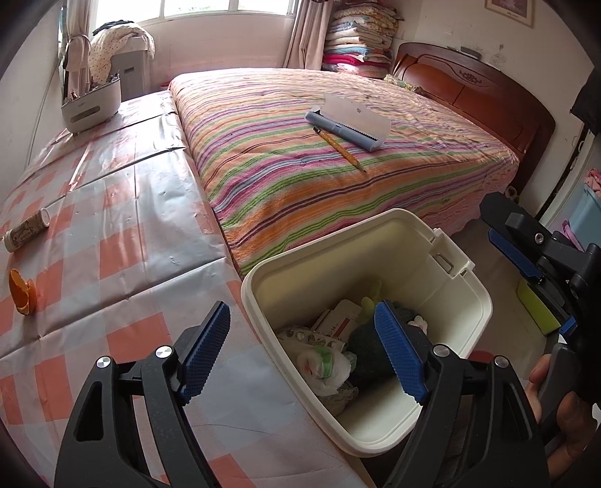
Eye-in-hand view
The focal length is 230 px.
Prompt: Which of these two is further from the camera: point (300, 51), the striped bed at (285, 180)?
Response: Point (300, 51)

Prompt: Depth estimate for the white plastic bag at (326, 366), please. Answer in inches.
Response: 7.5 in

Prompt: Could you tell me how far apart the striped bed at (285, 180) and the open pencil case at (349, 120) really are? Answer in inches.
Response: 8.8 in

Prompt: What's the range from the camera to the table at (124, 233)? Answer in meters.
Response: 0.188 m

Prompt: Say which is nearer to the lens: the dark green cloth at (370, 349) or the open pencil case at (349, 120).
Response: The dark green cloth

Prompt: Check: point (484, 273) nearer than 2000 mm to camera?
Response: Yes

